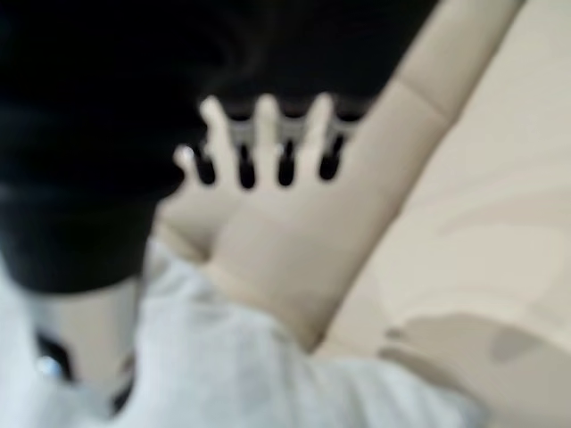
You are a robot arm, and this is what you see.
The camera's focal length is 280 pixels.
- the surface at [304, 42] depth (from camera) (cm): 6.3
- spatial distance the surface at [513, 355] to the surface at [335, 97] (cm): 16.6
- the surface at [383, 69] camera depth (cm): 7.4
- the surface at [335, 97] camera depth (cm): 8.4
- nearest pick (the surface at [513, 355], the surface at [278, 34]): surface at [278, 34]
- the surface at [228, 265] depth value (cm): 41.5
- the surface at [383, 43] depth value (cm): 6.7
